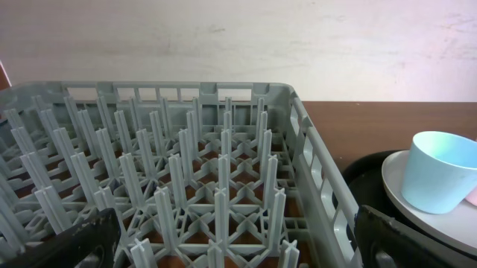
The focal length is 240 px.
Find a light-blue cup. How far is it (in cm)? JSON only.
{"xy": [440, 182], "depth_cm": 27.2}
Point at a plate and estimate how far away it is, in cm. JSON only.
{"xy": [451, 226], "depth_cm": 29.0}
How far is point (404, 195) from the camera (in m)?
0.321
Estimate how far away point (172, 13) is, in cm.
54.5
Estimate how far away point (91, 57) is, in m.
0.593
